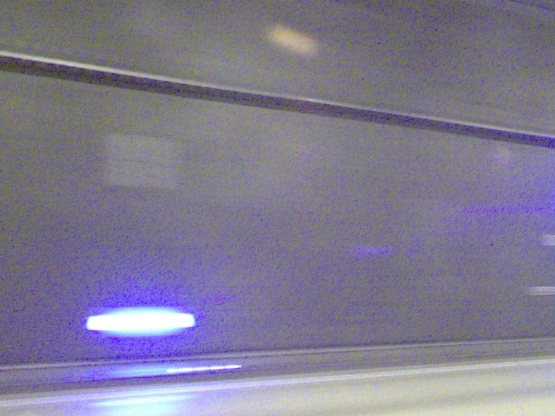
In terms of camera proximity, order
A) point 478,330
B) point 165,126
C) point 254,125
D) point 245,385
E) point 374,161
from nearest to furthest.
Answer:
point 245,385, point 165,126, point 254,125, point 374,161, point 478,330

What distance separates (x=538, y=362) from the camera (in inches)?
413

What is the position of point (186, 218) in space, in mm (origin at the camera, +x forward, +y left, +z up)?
(10221, 1314, -149)

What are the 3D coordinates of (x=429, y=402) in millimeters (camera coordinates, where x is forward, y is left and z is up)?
(7401, -1667, -2040)

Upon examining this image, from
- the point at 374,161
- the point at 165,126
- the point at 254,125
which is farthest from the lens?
the point at 374,161

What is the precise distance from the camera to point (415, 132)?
12404 mm

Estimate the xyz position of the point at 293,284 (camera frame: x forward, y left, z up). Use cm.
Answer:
(1099, -26, -117)

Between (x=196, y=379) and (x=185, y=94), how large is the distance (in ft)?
13.3

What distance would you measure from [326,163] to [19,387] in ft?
19.1

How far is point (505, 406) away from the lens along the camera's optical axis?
23.4ft

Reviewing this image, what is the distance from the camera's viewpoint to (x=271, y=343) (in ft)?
35.1

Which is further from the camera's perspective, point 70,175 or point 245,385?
point 70,175

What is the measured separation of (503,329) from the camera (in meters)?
13.2

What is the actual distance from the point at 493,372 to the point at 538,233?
5137 mm

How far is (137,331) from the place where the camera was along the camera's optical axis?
972 cm

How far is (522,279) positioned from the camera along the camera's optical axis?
44.2 feet

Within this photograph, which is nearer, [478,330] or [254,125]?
[254,125]

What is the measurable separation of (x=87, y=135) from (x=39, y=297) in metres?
2.21

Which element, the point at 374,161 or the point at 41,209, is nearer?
the point at 41,209

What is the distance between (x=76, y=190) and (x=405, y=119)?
5827 millimetres

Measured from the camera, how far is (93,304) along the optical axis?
9.50 m

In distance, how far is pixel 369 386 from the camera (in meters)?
8.21

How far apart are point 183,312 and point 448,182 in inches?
217
